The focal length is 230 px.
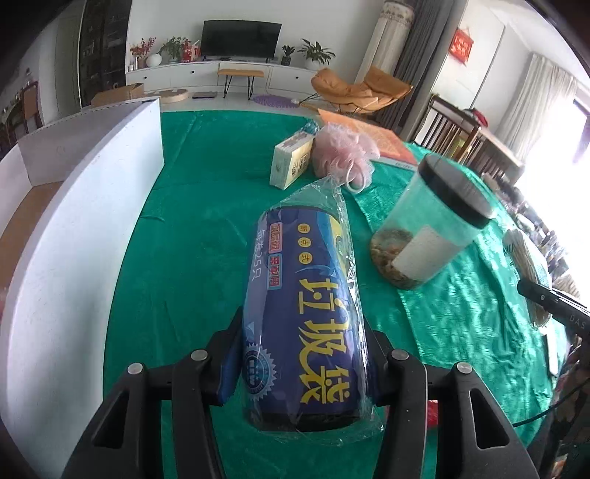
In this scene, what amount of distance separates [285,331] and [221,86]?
2.74 m

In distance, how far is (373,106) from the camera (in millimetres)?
1540

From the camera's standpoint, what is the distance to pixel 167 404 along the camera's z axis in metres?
0.10

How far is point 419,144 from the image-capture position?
6.772ft

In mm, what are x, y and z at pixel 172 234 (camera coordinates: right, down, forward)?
(-113, -17, 182)

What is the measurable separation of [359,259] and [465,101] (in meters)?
2.98

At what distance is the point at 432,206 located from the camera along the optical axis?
0.487 ft

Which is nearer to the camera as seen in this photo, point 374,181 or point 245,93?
point 374,181

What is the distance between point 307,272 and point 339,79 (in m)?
2.27

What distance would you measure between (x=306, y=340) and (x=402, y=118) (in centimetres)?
281.9

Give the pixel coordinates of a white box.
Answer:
(85,192)

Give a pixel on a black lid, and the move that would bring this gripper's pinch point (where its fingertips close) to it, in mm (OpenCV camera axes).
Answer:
[458, 191], offset (109, -77, -8)

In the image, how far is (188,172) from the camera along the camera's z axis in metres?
0.24

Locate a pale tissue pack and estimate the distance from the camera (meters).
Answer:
[290,162], 0.225 meters

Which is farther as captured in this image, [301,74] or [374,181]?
[301,74]

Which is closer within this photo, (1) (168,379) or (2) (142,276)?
(1) (168,379)

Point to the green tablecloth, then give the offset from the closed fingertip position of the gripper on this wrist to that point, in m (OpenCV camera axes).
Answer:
[192, 228], offset (-0.097, -0.057, 0.060)

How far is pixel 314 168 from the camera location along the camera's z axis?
0.28 meters

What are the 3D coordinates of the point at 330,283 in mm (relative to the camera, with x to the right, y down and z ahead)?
(13, 12, 92)

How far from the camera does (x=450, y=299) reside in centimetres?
21.2

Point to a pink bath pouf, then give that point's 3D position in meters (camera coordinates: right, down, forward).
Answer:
(340, 151), at (0.050, -0.120, 0.245)

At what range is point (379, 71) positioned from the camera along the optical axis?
65.69 inches
